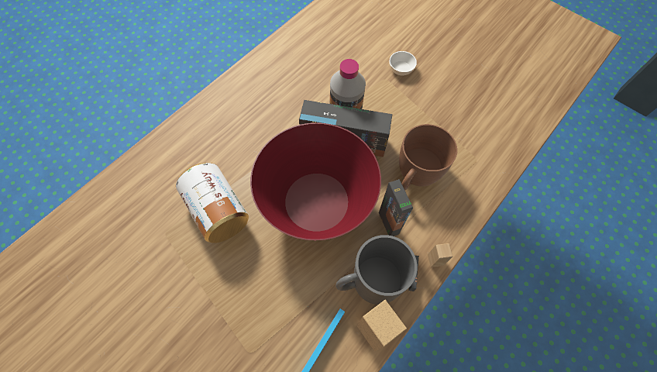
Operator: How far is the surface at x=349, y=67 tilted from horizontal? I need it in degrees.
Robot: 0
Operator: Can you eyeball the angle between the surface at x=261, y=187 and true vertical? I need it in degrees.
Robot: 24
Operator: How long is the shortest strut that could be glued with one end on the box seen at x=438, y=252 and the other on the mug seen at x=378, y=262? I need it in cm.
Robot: 5
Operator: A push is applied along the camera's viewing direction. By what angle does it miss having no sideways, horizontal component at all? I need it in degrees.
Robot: 25
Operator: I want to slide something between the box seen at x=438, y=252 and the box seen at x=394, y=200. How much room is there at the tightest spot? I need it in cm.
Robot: 5
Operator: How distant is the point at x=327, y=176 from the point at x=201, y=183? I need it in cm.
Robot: 21
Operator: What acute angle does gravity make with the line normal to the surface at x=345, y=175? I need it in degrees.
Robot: 63
